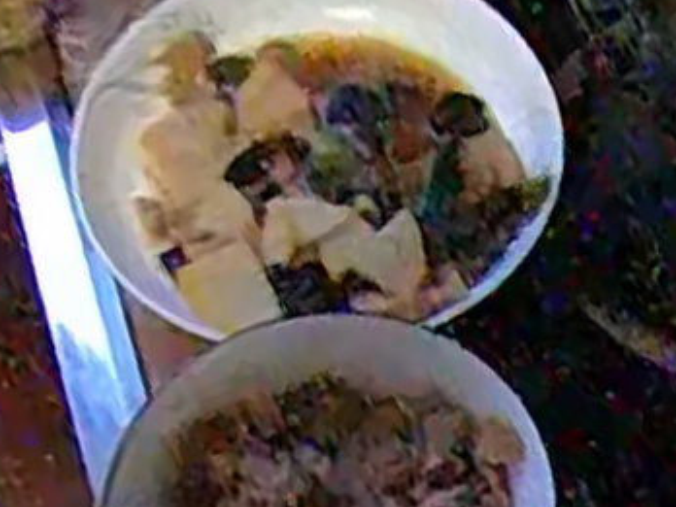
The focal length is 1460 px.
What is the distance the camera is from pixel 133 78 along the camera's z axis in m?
0.668

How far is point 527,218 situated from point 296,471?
150 millimetres

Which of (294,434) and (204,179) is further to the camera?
(204,179)

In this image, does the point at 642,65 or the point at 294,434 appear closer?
the point at 294,434

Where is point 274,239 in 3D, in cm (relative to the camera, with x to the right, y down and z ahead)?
(-2.5, -0.5, 60.7)

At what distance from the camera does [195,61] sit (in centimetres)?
67.9

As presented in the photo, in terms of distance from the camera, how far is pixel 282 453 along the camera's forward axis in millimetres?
539

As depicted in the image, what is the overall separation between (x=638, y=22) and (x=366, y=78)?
12.7 cm

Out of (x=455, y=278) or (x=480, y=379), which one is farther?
(x=455, y=278)

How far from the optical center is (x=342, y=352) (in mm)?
540

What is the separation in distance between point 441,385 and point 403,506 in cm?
4.7

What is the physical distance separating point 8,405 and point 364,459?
46.5cm

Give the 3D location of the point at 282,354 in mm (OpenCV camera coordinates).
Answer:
(-20, 37, 540)

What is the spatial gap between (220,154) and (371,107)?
0.239 feet

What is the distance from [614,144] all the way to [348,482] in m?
0.182

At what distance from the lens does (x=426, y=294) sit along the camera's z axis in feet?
1.971

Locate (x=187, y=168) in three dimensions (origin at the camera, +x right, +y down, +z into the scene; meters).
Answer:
(-0.064, -0.036, 0.662)

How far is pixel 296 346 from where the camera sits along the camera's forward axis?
0.540 m

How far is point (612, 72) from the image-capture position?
2.060ft

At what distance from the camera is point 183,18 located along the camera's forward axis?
2.293 feet

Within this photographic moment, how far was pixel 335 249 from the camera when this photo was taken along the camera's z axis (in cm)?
61.0
